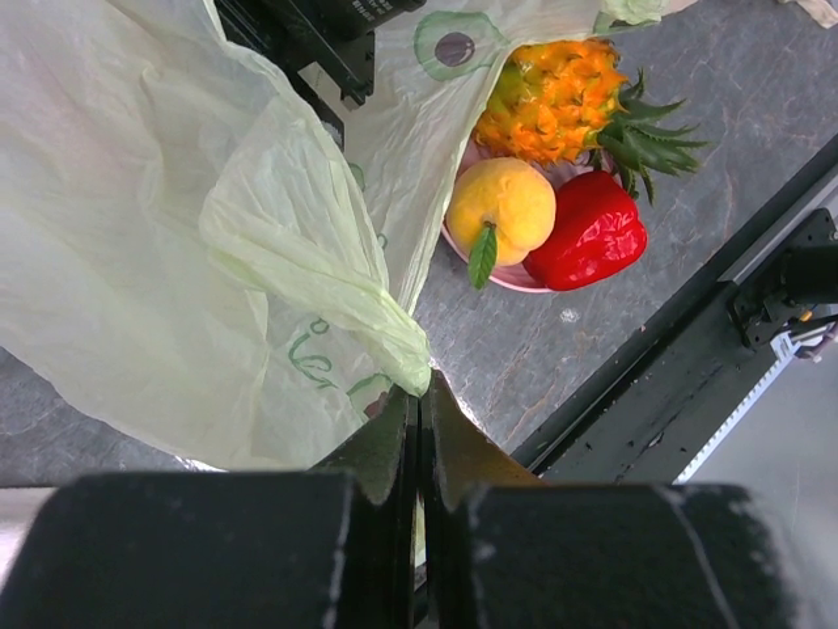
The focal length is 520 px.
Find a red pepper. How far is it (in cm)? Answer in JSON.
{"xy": [597, 236], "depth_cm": 37.8}
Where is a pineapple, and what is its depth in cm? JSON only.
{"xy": [563, 104], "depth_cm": 33.6}
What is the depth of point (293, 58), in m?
0.230
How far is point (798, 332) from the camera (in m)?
0.592
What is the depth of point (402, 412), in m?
0.107
